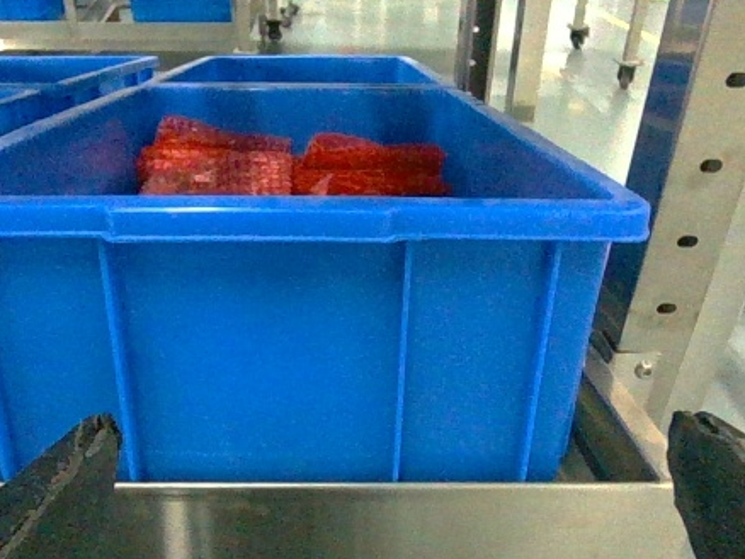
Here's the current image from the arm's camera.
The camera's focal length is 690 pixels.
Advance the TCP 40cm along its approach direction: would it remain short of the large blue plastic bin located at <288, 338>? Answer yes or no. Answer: no
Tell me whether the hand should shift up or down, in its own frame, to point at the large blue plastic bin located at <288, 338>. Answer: down
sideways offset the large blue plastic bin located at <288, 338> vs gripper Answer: 0.030m to the left
